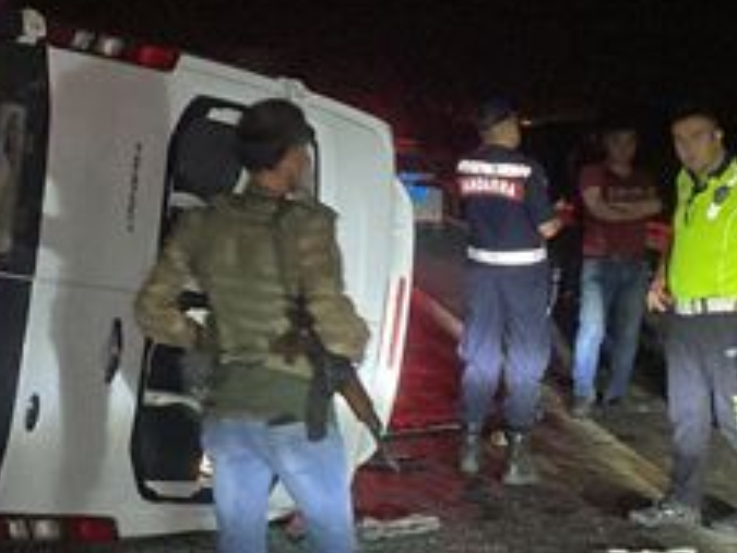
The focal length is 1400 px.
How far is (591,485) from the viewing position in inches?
276

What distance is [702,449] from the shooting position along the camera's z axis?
6335 millimetres

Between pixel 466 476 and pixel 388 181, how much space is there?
5.78 ft

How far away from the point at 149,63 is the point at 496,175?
2.44m

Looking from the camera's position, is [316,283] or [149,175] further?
[149,175]

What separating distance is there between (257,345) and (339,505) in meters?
0.53

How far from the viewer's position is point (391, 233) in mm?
6091

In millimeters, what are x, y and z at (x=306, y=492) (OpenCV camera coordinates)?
(-175, 600, 3870)

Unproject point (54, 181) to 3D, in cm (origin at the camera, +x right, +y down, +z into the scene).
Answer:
(-106, -32, 466)

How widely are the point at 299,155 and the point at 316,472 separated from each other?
2.88 feet

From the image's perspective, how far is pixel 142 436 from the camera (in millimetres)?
5023

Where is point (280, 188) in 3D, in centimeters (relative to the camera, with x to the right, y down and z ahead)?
(-25, -24, 386)

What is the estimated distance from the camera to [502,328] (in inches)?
277

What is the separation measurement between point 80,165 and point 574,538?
107 inches

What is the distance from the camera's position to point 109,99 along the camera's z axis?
480 cm

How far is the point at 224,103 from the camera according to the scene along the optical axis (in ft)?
17.1

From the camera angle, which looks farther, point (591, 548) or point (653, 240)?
point (653, 240)

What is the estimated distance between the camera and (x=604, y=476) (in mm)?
7226

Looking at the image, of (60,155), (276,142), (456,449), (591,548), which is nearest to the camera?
(276,142)

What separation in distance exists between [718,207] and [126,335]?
272cm

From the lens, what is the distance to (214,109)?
17.0 feet

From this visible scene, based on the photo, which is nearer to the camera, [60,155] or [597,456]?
[60,155]

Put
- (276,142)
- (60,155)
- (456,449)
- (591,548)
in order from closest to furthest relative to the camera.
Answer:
(276,142) < (60,155) < (591,548) < (456,449)
